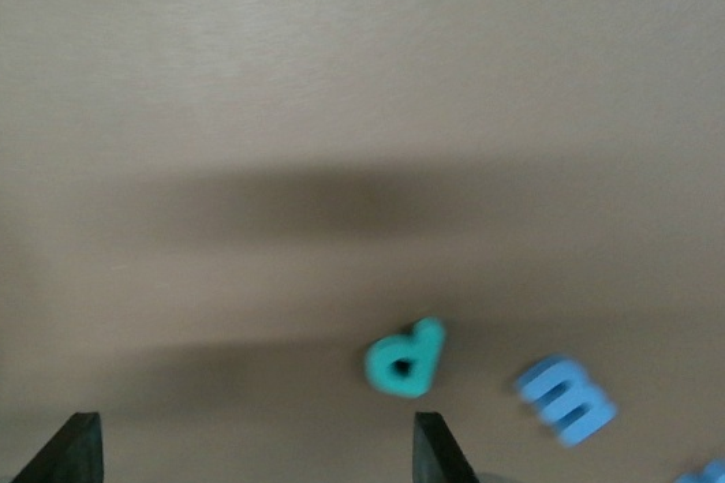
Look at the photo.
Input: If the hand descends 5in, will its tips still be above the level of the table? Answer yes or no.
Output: no
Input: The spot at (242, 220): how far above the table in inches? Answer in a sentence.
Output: Its height is 0.0in.
